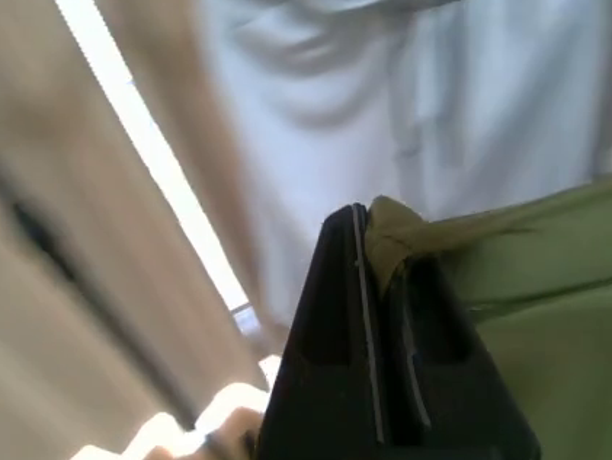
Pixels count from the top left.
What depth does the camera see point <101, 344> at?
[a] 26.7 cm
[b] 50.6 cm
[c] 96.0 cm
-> [c] 96.0 cm
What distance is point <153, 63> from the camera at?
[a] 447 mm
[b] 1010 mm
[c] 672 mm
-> [c] 672 mm
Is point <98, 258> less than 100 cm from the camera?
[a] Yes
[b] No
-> [a] Yes
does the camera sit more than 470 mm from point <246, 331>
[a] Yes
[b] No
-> [a] Yes
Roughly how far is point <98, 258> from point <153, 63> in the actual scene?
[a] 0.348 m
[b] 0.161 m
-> [a] 0.348 m
